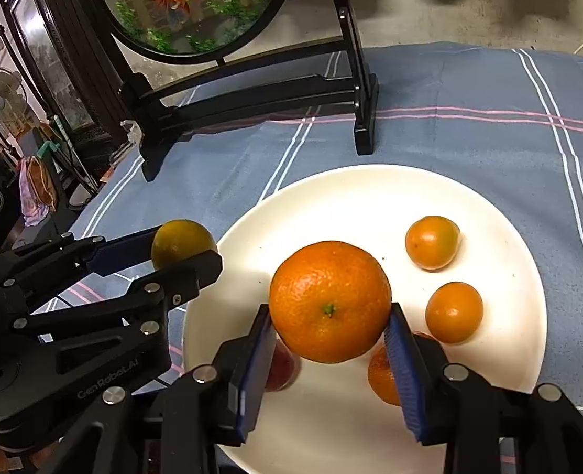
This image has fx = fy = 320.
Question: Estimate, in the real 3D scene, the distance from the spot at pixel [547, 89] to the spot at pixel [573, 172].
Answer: 0.148 m

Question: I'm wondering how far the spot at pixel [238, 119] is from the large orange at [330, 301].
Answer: 0.433 m

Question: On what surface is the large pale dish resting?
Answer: The dish is resting on a blue cloth with white and pink stripes.

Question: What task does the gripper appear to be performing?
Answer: Picking up or placing an orange fruit

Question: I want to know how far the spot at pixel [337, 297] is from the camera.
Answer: 0.099 m

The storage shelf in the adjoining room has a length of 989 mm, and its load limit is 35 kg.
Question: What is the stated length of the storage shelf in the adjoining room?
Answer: 989 mm

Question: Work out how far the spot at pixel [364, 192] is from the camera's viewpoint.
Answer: 0.268 m

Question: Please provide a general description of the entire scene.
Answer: A black gripper holds a round orange fruit with a small green stem mark above a pale dish containing several smaller orange and reddish round items. The dish sits on a blue striped cloth. A black stand with a round, decorated panel is visible behind it.

